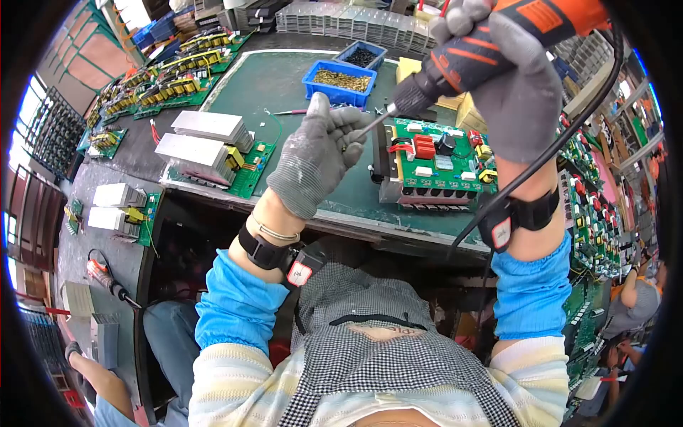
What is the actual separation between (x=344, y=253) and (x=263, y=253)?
14.52 inches

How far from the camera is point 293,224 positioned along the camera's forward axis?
24.9 cm

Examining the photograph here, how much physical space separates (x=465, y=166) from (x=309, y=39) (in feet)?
2.054

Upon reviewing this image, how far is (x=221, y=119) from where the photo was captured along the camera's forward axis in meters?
0.326

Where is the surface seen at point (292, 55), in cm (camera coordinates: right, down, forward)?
(-13.9, -46.1, 51.8)

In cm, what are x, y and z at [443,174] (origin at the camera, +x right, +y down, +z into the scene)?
(15.2, -5.3, 29.1)

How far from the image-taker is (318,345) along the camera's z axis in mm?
228

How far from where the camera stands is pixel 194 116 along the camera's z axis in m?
0.331

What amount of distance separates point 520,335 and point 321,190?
0.971ft

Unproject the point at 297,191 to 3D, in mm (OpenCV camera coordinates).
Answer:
(-43, -19, 220)

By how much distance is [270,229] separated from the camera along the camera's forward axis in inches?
9.23

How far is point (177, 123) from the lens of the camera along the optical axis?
0.328 meters

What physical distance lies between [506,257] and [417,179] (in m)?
0.164

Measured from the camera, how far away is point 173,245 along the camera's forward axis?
2.505ft

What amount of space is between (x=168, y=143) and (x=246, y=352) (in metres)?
0.378

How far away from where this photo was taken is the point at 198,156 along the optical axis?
0.299 meters

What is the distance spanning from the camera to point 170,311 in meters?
0.366
